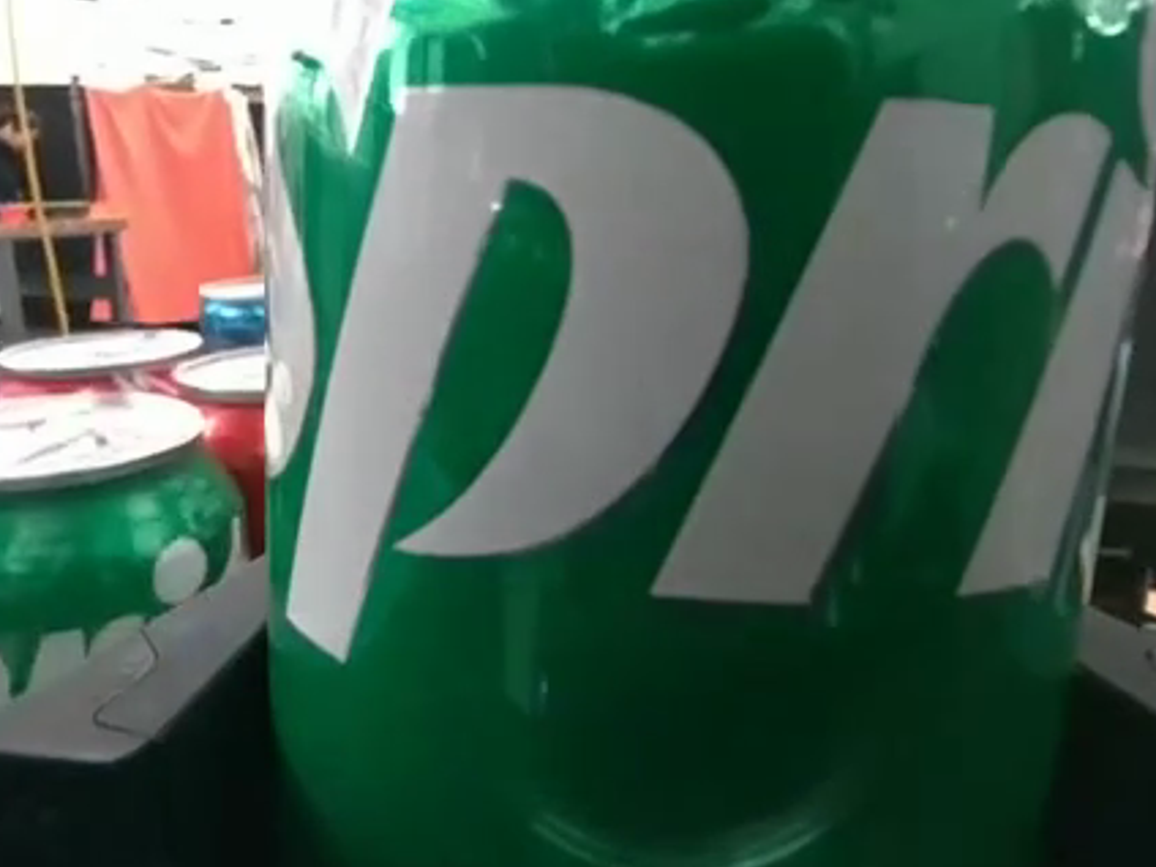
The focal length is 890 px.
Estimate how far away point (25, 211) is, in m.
3.564
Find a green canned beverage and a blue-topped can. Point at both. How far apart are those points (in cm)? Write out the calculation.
Green canned beverage: pixel (718, 156), depth ≈ 5.4 cm
Blue-topped can: pixel (233, 298), depth ≈ 27.6 cm
Offset across the image ≈ 10.7 cm
Depth offset = 27.6 - 5.4 = 22.2 cm
Total distance = √(offset across the image² + depth offset²) = √(10.7² + 22.2²) = 24.6 cm
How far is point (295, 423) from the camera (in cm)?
6.6
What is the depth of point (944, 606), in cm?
6.0
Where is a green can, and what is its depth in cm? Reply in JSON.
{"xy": [55, 533], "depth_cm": 14.0}
